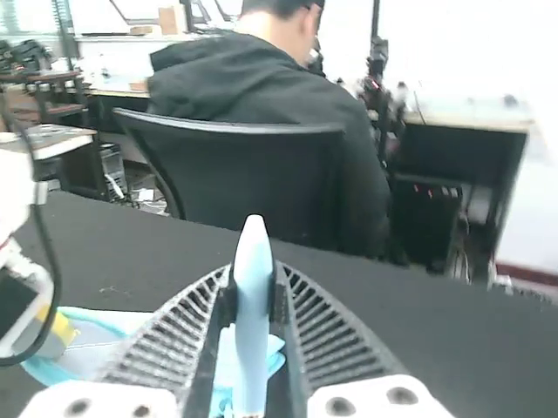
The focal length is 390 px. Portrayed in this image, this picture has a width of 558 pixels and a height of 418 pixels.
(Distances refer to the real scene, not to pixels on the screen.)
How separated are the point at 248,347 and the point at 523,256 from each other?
1788mm

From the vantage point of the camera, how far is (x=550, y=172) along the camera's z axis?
144.9 centimetres

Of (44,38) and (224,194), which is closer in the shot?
(224,194)

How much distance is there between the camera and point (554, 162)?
1.433 metres

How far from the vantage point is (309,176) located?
0.682m

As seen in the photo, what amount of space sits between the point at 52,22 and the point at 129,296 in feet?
9.362

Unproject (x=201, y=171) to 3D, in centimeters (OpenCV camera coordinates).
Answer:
(-13.2, -6.1, 72.3)

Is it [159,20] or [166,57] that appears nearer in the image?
[166,57]

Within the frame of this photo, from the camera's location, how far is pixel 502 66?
1445 millimetres

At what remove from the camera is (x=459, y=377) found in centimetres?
34.0

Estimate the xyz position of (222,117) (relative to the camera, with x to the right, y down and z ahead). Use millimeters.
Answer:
(-90, -156, 698)

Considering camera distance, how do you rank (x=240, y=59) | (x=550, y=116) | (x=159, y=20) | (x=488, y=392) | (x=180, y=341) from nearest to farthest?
1. (x=180, y=341)
2. (x=488, y=392)
3. (x=240, y=59)
4. (x=550, y=116)
5. (x=159, y=20)

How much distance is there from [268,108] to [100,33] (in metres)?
2.240

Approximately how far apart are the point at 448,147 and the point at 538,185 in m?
0.412

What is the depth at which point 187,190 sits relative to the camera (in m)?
0.780

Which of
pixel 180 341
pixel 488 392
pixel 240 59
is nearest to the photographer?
pixel 180 341

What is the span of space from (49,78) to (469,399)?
2.377 m

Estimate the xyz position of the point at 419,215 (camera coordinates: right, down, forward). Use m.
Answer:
(0.512, 0.036, 1.391)

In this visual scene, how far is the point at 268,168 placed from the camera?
0.674m

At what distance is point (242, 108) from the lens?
2.239 feet

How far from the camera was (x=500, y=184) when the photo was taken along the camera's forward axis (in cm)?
136.2

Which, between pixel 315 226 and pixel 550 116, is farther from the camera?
pixel 550 116

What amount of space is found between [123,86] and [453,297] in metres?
2.201
